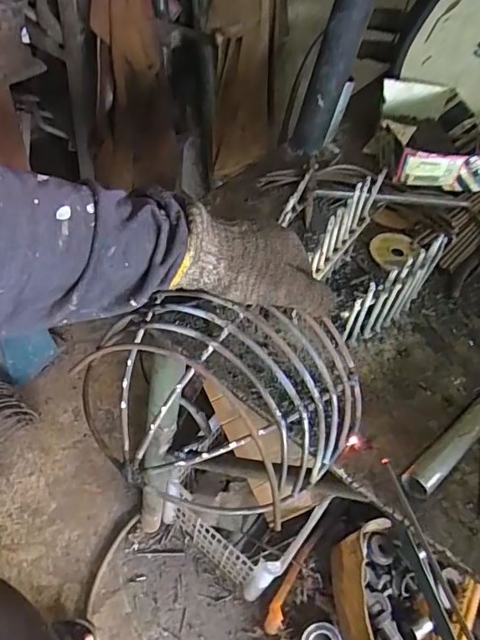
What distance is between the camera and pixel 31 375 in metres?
1.383

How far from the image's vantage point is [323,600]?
110.0 cm

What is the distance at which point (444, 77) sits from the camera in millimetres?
834

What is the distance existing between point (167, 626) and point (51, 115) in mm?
1441

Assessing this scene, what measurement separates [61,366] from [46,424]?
7.81 inches

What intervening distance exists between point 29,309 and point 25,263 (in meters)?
0.056

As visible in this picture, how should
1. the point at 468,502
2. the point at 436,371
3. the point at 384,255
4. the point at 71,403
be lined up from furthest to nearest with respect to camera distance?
the point at 71,403 → the point at 384,255 → the point at 436,371 → the point at 468,502

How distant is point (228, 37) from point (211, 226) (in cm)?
90.4

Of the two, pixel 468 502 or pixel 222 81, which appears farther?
pixel 222 81

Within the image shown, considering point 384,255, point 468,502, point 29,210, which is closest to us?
point 29,210

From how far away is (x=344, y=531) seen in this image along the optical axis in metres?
1.144

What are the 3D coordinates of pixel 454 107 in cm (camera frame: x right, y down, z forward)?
(34.6, -34.4, 80.8)

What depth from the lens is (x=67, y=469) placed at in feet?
4.173

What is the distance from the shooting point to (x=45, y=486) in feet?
4.050

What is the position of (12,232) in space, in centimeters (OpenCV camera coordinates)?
(-13.2, -5.1, 27.1)

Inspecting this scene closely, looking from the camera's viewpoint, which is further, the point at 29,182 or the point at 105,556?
the point at 105,556

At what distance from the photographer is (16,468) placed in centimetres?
124.5

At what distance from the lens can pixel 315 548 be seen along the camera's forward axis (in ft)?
3.690

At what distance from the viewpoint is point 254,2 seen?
100.0cm

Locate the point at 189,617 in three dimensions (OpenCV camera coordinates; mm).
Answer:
(-117, 681, 1109)

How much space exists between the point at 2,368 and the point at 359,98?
1133 mm

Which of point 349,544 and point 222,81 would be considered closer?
point 349,544

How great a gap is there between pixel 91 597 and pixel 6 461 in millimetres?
413
